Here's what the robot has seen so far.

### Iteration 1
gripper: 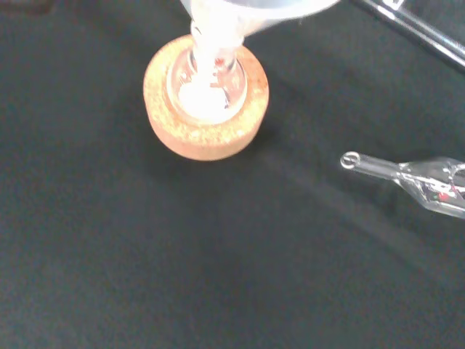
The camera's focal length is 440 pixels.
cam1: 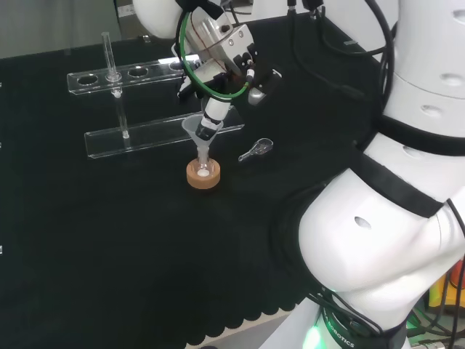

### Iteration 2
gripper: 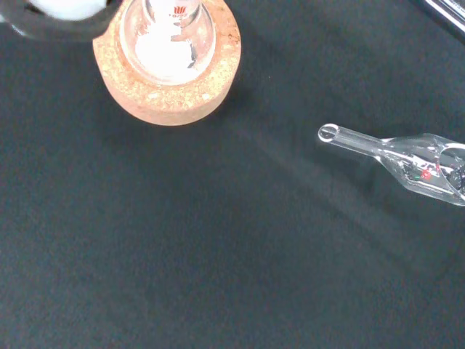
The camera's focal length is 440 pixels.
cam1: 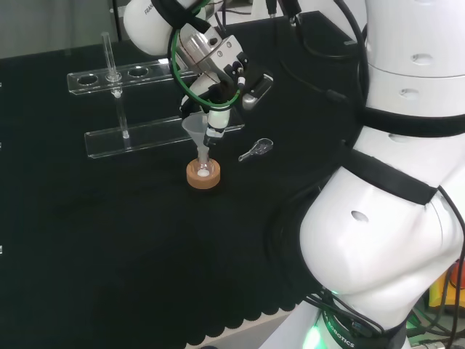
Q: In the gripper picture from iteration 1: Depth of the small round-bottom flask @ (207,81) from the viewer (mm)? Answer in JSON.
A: {"estimate_mm": 251}
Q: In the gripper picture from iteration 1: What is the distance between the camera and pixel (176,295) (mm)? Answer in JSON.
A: {"estimate_mm": 269}
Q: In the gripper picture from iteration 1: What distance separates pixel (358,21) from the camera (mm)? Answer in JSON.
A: {"estimate_mm": 340}
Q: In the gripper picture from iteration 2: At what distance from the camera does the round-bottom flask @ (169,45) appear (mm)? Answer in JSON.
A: {"estimate_mm": 220}
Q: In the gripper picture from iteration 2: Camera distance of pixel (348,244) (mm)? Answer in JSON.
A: {"estimate_mm": 266}
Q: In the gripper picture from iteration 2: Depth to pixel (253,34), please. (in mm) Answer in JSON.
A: {"estimate_mm": 279}
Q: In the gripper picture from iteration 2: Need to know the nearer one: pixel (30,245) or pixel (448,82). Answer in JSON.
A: {"estimate": "pixel (30,245)"}
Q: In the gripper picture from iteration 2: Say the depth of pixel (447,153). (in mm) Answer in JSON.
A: {"estimate_mm": 259}
